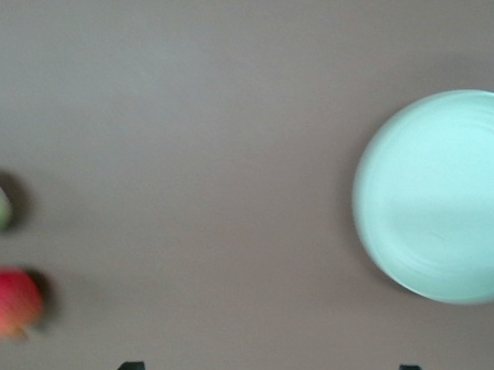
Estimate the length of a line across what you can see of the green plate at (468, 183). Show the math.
Actual size ≈ 22.9 cm
Opposite edges: (466, 91), (466, 303)
Apparent size = 303 - 91 = 212 px
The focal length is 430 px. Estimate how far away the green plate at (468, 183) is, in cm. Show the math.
Depth = focal length · actual size / apparent size = 430 · 22.9 / 212 = 46.4 cm
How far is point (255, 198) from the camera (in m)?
0.484
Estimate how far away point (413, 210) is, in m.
0.471
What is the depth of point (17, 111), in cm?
48.0
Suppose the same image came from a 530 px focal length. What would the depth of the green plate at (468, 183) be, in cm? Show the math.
Depth = focal length · actual size / apparent size = 530 · 22.9 / 212 = 57.2 cm
